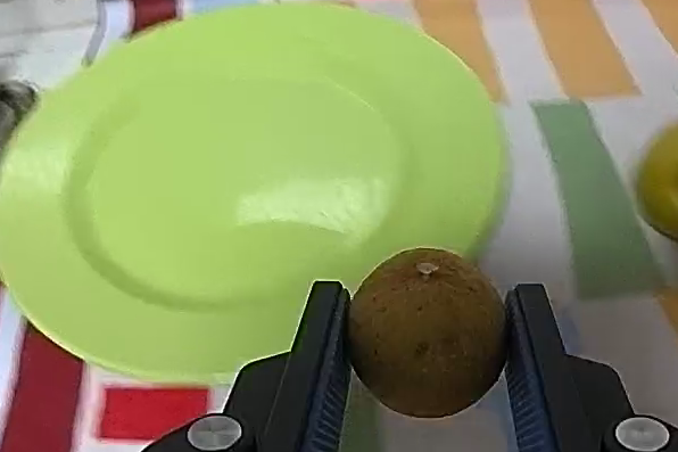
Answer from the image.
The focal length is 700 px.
Query: Would nudging the camera leftward bring the empty lime-green plate seen at 208,162 closer to the middle of the view? Format: JSON
Result: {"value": "yes"}
Query: Which edge of the photo, right or left, is the empty lime-green plate seen at 208,162 farther from? Format: JSON
Result: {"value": "right"}
